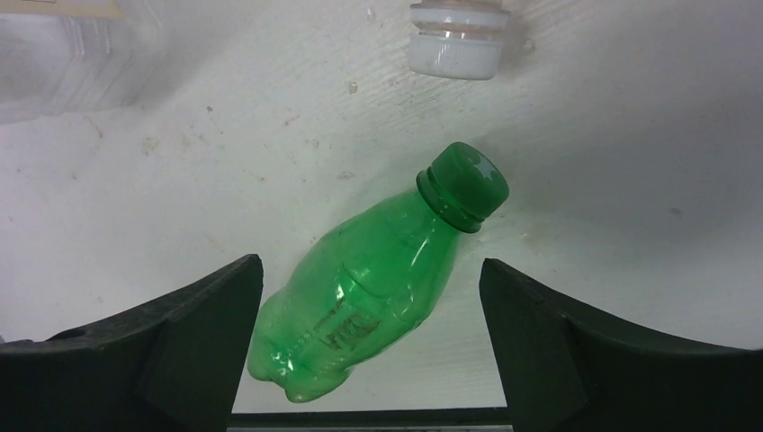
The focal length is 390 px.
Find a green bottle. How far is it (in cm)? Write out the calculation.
Position in the image: (358, 296)
Endpoints: (339, 225), (415, 327)
Size in the image = sqrt((415 - 339)^2 + (327 - 225)^2) = 127 px
True size ≈ 5.4 cm
Depth = focal length * true size / size in the image = 390 * 5.4 / 127 = 16.6 cm
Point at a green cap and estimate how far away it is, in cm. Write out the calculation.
Position in the image: (462, 184)
Endpoints: (436, 159), (491, 214)
Size in the image = sqrt((491 - 436)^2 + (214 - 159)^2) = 78 px
True size ≈ 2.9 cm
Depth = focal length * true size / size in the image = 390 * 2.9 / 78 = 14.5 cm
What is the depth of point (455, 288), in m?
0.206
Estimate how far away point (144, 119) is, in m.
0.251
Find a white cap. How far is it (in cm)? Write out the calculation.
Position in the image: (462, 58)
Endpoints: (411, 37), (502, 43)
Size in the image = sqrt((502 - 411)^2 + (43 - 37)^2) = 91 px
True size ≈ 2.9 cm
Depth = focal length * true size / size in the image = 390 * 2.9 / 91 = 12.4 cm
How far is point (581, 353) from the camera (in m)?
0.076
